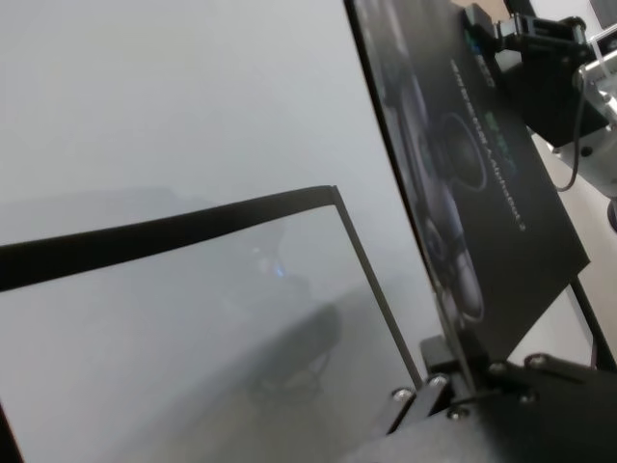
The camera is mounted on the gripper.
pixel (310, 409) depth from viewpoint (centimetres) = 33.1
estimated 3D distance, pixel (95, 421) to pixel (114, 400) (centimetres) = 1.1
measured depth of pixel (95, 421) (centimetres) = 21.9
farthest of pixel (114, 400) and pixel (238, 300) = pixel (238, 300)
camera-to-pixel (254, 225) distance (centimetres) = 34.6
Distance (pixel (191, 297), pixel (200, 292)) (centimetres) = 0.7
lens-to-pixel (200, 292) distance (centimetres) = 28.9
